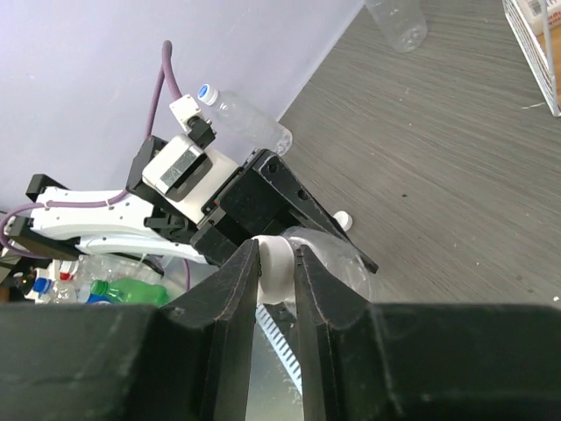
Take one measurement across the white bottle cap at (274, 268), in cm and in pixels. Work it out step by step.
Real size ≈ 2.9 cm
Endpoints: (273, 236), (277, 302)
Size in the image = sqrt((277 - 273)^2 + (302 - 236)^2) = 66 px
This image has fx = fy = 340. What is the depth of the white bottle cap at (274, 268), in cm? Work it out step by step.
Distance from the camera = focal length * real size / size in the image = 340 * 2.9 / 66 = 14.9 cm
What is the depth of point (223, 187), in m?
0.28
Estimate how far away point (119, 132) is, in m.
0.68
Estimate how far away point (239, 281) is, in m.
0.10
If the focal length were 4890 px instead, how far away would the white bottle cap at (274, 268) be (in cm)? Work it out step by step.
Distance from the camera = focal length * real size / size in the image = 4890 * 2.9 / 66 = 214.9 cm
